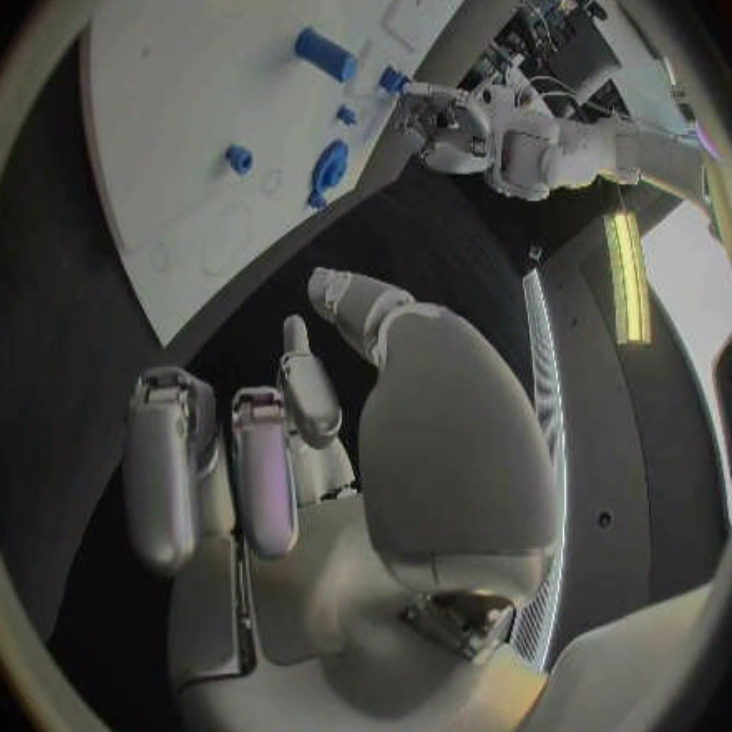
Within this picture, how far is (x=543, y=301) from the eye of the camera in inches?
78.10

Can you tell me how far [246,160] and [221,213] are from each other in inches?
2.13

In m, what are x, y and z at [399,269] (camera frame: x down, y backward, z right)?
(-0.393, -1.102, 0.171)

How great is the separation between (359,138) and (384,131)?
10.6cm

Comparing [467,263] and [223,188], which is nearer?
[223,188]

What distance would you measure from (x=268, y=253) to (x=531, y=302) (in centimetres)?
276.9

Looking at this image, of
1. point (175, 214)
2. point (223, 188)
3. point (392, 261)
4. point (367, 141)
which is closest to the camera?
point (175, 214)

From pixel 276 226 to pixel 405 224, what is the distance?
1240 millimetres

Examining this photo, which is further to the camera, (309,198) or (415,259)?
(415,259)

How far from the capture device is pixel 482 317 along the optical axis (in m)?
1.432

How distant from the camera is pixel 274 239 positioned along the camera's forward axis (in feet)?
0.847

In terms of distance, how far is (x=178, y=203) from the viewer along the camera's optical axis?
0.091m

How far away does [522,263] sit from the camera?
2.328 m

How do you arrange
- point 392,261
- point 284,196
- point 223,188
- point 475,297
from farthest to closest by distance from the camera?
point 475,297 > point 392,261 > point 284,196 > point 223,188

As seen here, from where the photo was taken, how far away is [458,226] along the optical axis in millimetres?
1750

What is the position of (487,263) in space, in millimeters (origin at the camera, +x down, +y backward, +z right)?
(-760, -1836, 1127)

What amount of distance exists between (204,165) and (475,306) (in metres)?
1.601

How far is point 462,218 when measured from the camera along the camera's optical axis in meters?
1.877

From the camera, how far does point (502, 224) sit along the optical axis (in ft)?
7.351

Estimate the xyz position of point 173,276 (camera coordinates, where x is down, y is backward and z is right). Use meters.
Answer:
(-0.055, -0.126, -0.145)

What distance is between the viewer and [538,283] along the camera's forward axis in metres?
2.185

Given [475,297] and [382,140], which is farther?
[475,297]

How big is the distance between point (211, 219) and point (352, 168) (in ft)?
0.901
